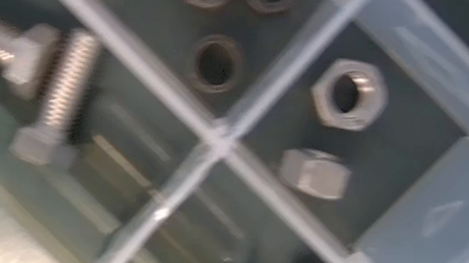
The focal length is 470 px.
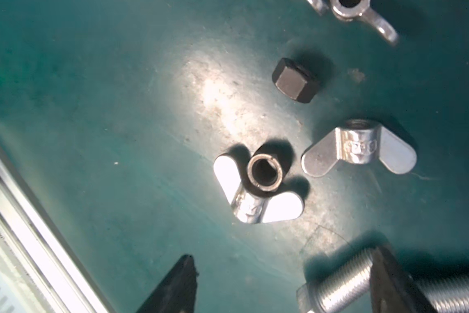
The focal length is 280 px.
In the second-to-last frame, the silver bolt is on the left.
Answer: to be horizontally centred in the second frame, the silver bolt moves left.
